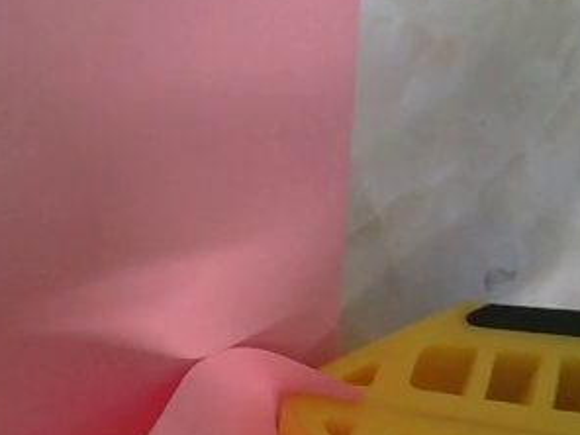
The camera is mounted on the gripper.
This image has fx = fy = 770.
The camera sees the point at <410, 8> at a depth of 13.7 cm.
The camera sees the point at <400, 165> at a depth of 14.8 cm.
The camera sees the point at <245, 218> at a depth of 12.4 cm.
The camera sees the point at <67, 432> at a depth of 11.3 cm.
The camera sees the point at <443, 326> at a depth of 13.3 cm.
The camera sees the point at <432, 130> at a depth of 15.1 cm.
